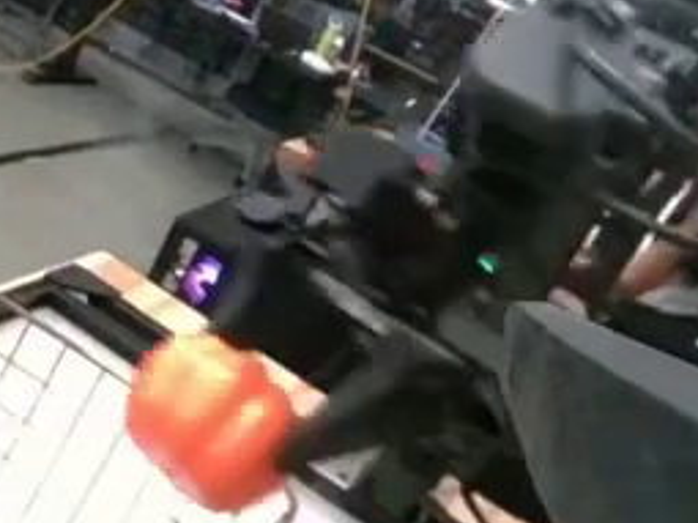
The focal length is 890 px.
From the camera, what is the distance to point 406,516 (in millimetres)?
812

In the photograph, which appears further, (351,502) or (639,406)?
(351,502)

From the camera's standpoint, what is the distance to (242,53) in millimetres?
4795

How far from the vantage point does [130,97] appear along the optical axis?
16.582ft

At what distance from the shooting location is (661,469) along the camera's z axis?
0.09m

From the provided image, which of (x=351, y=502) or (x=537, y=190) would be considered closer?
(x=537, y=190)

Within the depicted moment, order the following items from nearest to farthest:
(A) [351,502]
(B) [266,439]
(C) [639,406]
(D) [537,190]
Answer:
1. (C) [639,406]
2. (B) [266,439]
3. (D) [537,190]
4. (A) [351,502]

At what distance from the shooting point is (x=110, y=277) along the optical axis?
97.0 centimetres

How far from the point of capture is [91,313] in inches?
32.81

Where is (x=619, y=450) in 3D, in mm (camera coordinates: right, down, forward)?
(24, 17, 91)

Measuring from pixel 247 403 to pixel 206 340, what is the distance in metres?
0.04

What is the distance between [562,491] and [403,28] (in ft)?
15.80

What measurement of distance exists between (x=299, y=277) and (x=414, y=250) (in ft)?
0.21

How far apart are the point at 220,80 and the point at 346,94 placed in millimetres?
707

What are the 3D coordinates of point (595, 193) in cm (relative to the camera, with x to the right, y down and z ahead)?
(10.8, -3.2, 43.0)

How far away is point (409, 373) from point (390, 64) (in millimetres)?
4473

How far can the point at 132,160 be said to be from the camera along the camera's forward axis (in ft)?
14.40

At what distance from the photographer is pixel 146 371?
0.38 m

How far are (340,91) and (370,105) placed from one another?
0.18 meters

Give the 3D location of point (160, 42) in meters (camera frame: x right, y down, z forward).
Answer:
(-1.058, -1.228, 4.818)

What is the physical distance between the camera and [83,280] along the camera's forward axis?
2.866 ft

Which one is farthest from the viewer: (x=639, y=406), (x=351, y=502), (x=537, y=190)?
(x=351, y=502)
